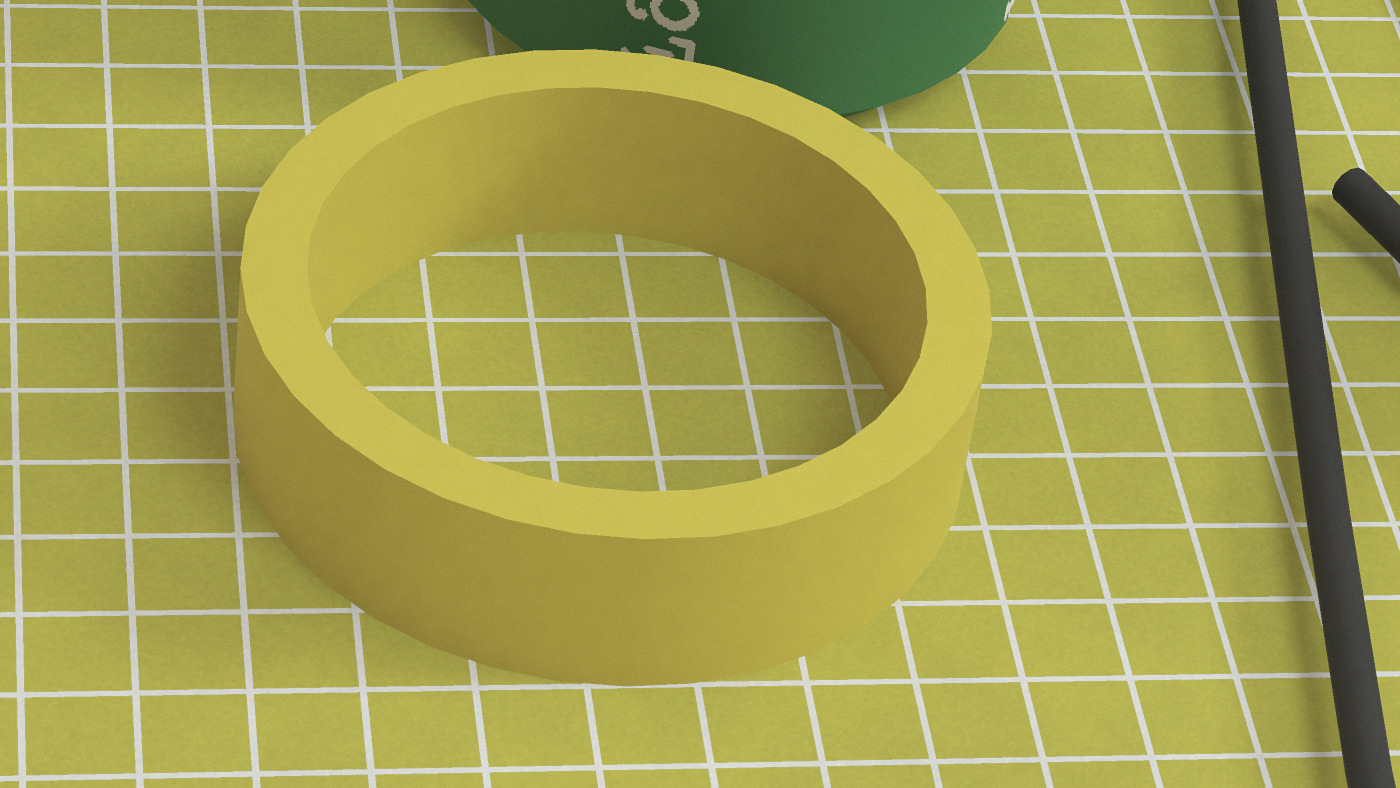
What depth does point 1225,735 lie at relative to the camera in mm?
534

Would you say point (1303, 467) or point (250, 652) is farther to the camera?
point (1303, 467)

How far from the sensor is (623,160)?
0.58m

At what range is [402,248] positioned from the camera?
0.58 m

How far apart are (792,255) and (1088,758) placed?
0.290 feet

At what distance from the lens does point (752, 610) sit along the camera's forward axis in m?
0.53

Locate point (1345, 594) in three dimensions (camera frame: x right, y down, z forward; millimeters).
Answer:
(78, 24, 542)

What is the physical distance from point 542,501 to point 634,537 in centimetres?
1.2

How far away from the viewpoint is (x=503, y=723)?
1.713 ft

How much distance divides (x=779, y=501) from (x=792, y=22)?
0.313ft

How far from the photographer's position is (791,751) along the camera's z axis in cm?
52.4

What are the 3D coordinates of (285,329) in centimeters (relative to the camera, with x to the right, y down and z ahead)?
(-4.9, -0.8, 53.4)

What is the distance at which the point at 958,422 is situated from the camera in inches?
21.07

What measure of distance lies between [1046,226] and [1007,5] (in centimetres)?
3.8

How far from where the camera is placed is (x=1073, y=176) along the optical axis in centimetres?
61.1

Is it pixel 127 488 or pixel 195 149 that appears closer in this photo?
pixel 127 488

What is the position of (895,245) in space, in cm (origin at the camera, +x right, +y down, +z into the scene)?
(2.5, -1.9, 56.3)

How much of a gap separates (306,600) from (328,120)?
66 millimetres

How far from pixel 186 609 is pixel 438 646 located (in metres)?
0.03

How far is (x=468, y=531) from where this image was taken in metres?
0.52
